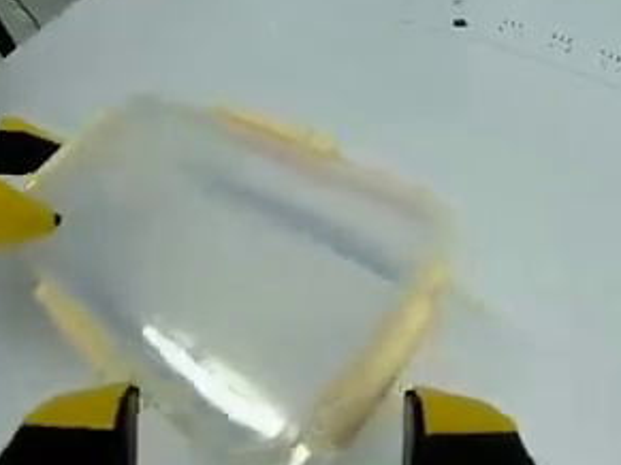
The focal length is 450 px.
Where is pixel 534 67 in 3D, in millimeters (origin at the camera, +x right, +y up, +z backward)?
(165, 113, -280)

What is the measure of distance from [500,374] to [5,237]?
0.210m

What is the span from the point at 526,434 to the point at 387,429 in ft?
0.200

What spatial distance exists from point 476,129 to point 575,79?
98mm

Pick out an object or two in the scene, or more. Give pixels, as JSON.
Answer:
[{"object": "container", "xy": [242, 267]}]

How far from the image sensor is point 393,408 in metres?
0.182

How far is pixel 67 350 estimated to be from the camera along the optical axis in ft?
0.711

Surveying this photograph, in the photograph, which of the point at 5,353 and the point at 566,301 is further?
the point at 5,353

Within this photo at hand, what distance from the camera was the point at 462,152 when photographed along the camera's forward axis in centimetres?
24.9

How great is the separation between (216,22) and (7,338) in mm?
322

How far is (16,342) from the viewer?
222mm

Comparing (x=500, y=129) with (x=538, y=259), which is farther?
(x=500, y=129)

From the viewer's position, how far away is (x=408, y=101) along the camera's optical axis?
0.280 metres

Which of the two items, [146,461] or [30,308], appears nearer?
[146,461]

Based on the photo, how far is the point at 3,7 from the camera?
250.1cm

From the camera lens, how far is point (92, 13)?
461mm

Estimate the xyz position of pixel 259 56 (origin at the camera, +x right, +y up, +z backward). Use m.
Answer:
(-0.039, 0.139, -0.334)

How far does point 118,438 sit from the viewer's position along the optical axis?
0.082 metres
